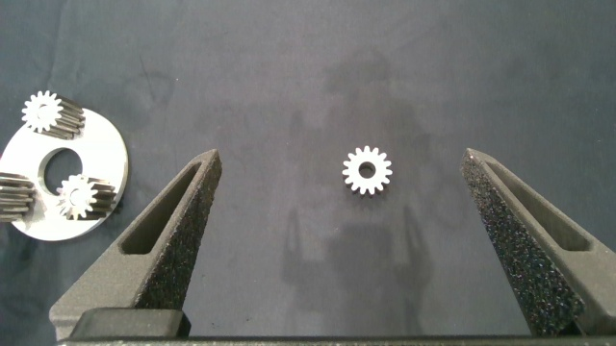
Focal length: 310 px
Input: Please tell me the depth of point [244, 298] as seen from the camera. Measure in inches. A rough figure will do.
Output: ~11in.
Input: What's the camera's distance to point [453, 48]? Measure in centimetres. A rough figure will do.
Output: ~30cm.
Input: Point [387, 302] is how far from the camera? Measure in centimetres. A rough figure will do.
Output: ~27cm.
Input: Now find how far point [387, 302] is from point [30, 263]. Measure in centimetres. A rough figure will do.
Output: ~35cm.
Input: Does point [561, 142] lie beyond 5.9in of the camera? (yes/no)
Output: Yes.
